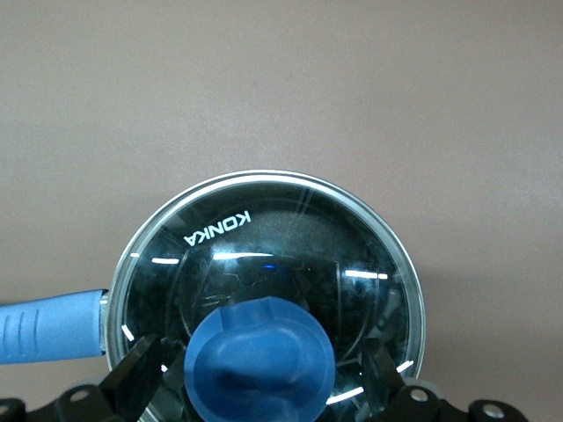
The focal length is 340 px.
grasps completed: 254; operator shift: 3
Input: Is the gap between the camera and the spot at [281, 96] smaller than 520 mm? Yes or no?
Output: Yes.
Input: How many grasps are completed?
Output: 254 grasps
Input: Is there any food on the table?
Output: No, there isn't.
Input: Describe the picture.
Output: A pan with a clear lid, a blue knob and a blue handle sits on a plain greyish-beige surface, with dark gripper fingers at the bottom edge.
Input: depth of the blue knob seen at [262, 360]
Use a full sentence.
Output: The distance from the camera to the blue knob seen at [262, 360] comes out to 131 mm.
Input: Estimate the camera's range to the spot at [51, 237]. Use a full sentence.
Output: The depth of the spot at [51, 237] is 267 mm.
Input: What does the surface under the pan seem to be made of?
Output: It's a smooth, plain surface, but its material isn't clear from the photo.
